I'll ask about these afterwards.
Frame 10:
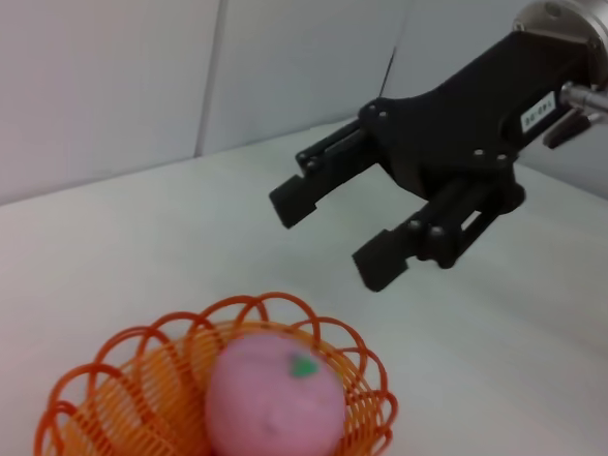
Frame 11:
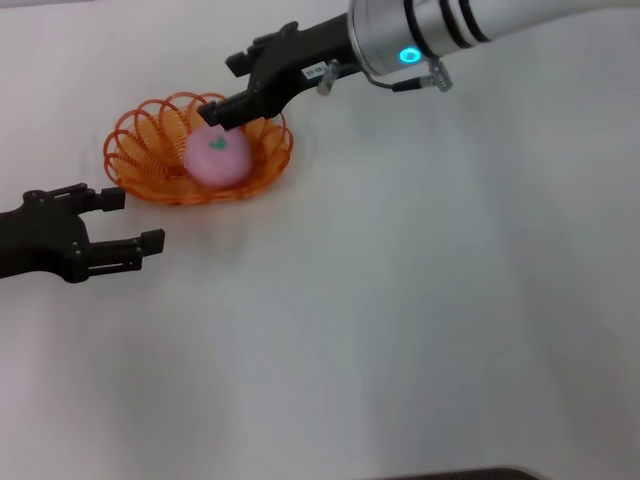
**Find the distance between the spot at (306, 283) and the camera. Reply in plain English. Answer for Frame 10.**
Estimated at 44 cm.

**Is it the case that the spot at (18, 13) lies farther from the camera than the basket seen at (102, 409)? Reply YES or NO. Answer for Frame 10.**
YES

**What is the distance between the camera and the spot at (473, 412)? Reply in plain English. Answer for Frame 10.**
Looks like 36 cm.

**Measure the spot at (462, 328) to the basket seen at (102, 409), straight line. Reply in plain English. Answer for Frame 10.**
I get 26 cm.

